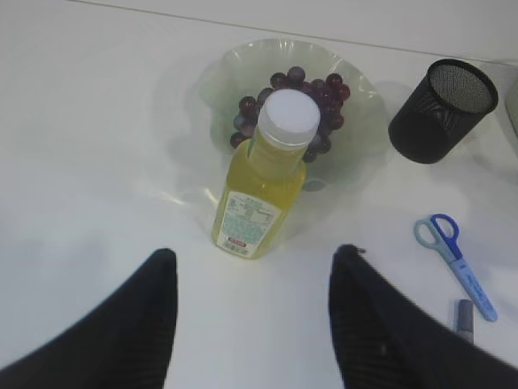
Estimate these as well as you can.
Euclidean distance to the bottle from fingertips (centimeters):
20.4
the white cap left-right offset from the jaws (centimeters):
2.4 right
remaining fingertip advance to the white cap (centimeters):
17.8
